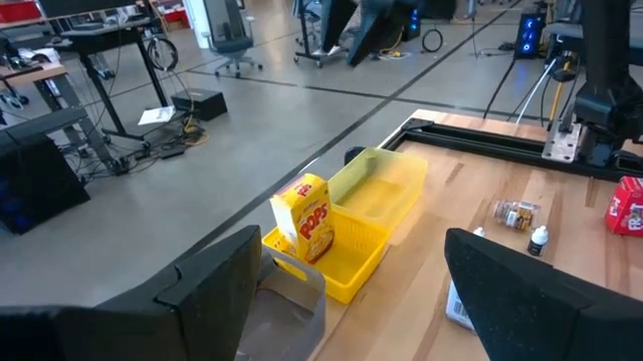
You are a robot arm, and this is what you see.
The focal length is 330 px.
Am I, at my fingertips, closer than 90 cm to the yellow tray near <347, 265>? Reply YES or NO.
YES
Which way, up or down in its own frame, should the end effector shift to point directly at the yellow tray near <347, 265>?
down
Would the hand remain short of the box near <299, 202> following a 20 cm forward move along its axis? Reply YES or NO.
YES
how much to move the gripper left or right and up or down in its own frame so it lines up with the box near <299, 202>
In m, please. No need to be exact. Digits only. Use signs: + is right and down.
(-0.04, 0.11)
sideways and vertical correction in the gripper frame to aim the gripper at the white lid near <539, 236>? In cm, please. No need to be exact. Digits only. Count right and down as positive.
(28, 16)
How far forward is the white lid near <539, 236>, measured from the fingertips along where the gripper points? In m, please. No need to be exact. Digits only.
0.29
